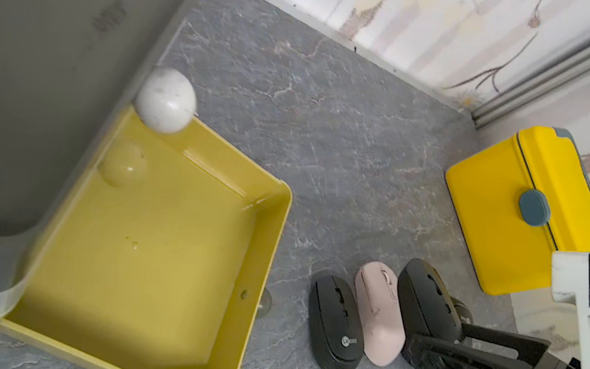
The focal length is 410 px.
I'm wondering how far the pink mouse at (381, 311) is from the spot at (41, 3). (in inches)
15.8 inches

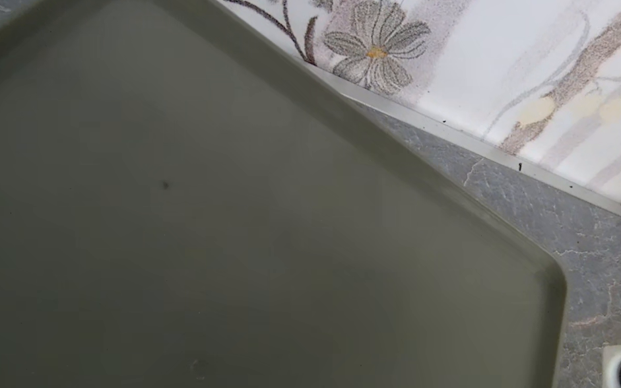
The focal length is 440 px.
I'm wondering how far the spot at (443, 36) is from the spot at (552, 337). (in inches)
14.2 inches

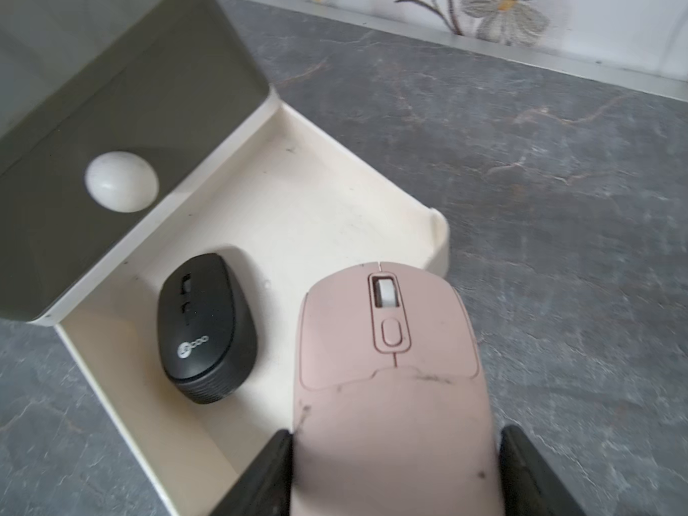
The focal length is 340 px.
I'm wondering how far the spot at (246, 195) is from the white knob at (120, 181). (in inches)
4.6 inches

